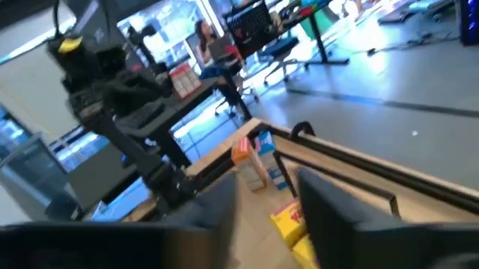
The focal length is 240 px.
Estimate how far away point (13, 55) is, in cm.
262.6
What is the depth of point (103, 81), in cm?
42.6
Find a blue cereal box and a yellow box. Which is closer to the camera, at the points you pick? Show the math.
Blue cereal box: at (265, 143), depth: about 56.3 cm
Yellow box: at (288, 220), depth: about 31.0 cm
Depths: 31.0 < 56.3
Closer: yellow box
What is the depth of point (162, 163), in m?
0.68
